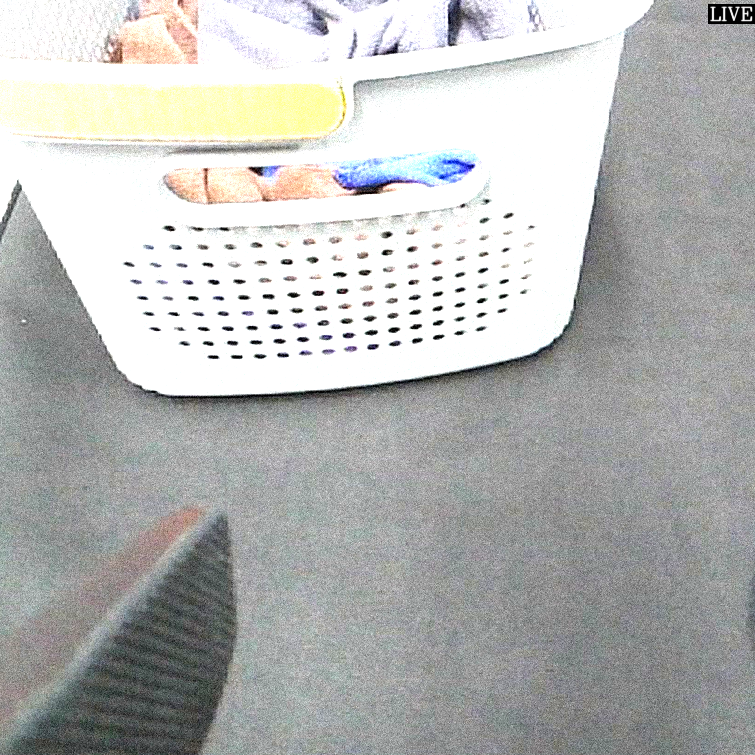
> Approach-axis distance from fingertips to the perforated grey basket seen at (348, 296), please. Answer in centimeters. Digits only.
26.8
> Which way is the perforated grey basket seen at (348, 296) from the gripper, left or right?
left
